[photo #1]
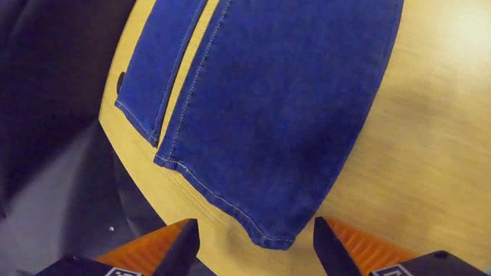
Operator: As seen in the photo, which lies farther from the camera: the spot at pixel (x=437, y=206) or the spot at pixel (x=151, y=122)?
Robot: spot at pixel (x=151, y=122)
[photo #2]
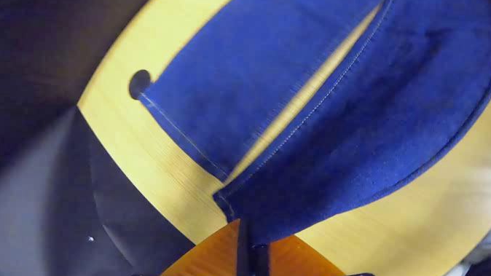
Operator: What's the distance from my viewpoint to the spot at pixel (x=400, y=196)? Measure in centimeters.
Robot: 16
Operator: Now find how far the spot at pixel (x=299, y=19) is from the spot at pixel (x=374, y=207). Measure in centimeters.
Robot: 19
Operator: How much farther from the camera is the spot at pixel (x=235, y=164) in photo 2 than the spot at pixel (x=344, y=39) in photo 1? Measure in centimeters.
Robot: 6
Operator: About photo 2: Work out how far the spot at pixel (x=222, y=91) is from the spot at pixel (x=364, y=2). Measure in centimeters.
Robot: 16
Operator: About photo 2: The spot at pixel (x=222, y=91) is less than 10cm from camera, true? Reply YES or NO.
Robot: NO.
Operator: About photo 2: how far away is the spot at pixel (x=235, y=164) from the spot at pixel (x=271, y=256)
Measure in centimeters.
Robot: 11
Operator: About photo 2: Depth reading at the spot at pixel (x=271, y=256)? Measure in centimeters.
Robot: 10
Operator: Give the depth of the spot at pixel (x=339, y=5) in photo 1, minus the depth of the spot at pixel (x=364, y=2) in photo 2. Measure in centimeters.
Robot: -2
